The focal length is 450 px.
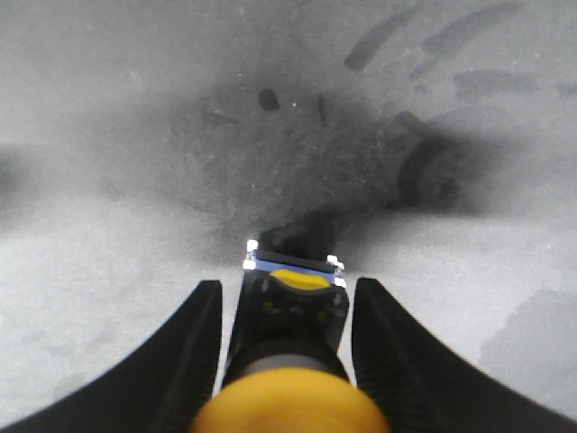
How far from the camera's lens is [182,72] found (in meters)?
0.14

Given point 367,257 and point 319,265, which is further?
point 367,257

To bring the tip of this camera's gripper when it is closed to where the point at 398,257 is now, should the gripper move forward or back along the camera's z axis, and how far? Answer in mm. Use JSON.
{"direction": "forward", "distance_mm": 29}

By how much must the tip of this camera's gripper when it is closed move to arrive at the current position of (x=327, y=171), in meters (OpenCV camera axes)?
(0.013, -0.040, 0.024)

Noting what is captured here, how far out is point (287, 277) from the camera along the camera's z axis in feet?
0.37

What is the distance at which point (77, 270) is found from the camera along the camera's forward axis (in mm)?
159

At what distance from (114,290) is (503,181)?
136mm

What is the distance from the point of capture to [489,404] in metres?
0.07

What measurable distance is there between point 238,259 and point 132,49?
0.248 ft

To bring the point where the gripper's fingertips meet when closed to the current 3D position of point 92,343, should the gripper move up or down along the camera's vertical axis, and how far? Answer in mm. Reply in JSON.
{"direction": "down", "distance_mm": 22}

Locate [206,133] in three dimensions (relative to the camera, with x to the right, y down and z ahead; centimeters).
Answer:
(-2.6, -2.3, 14.5)

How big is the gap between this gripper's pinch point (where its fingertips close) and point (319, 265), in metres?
0.02

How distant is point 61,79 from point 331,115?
87 mm

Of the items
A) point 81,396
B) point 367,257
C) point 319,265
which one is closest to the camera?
point 81,396

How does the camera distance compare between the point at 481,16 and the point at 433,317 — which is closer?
the point at 481,16

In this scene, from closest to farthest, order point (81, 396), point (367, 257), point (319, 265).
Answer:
point (81, 396)
point (319, 265)
point (367, 257)

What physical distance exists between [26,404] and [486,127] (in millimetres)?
194

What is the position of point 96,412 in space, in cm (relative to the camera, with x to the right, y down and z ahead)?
(-2.7, 3.0, 6.4)

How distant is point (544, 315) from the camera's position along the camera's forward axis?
0.15m

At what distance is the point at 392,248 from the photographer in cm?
14.9

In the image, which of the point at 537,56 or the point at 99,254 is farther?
the point at 99,254

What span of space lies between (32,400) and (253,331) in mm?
118

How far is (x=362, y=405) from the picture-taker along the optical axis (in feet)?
0.27

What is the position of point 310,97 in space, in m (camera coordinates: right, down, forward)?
(0.007, -0.033, 0.140)

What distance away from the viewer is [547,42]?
5.20 inches

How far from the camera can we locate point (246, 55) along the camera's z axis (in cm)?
13.9

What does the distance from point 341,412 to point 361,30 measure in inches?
4.19
